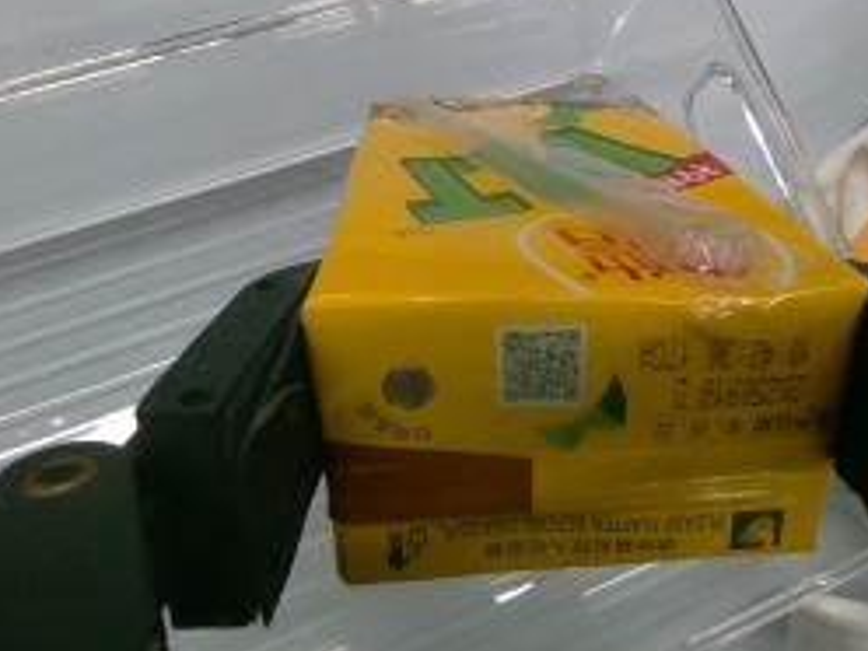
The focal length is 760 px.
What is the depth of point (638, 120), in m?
0.169
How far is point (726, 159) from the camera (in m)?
0.264
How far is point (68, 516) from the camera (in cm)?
6.1
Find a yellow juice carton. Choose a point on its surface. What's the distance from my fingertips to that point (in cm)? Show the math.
Where the fingertips would meet: at (568, 313), depth ≈ 11.4 cm
Yellow juice carton: at (579, 393), depth ≈ 8.4 cm
Forward = object depth - fingertip depth = 8.4 - 11.4 = -3.0 cm
Right of the fingertips ≈ -0.1 cm
Down from the fingertips ≈ 0.7 cm
Total distance = √(forward² + right² + down²) = √((-3.0)² + (-0.1)² + 0.7²) = 3.1 cm
